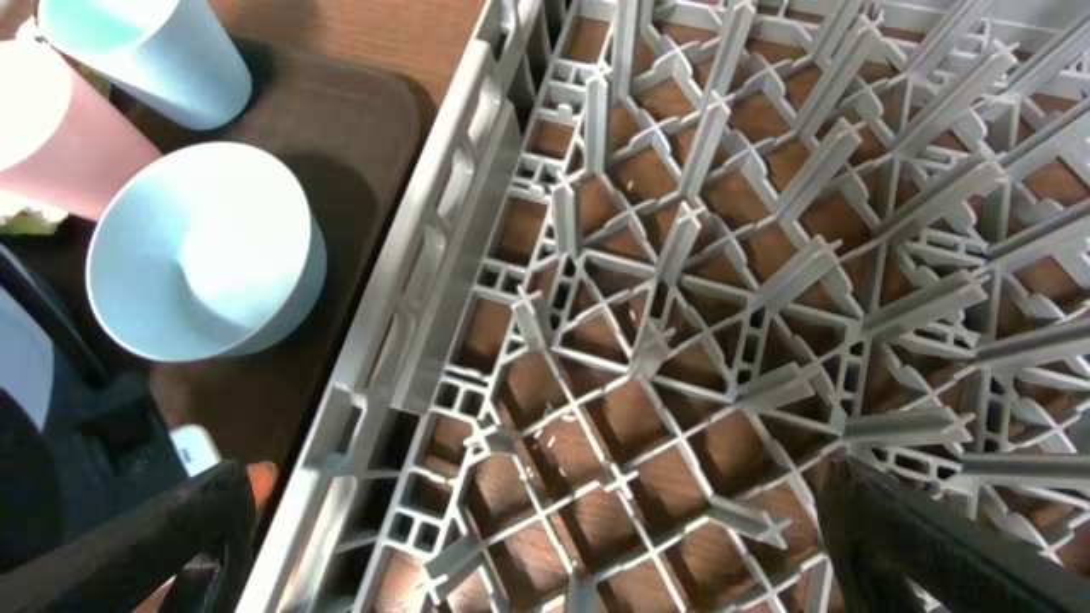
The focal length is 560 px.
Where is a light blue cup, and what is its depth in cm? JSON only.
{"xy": [206, 257], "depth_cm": 32.7}
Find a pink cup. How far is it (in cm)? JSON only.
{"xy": [74, 147], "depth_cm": 27.4}
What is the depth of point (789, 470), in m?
0.255
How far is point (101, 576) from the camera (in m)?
0.063
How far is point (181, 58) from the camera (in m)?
0.296
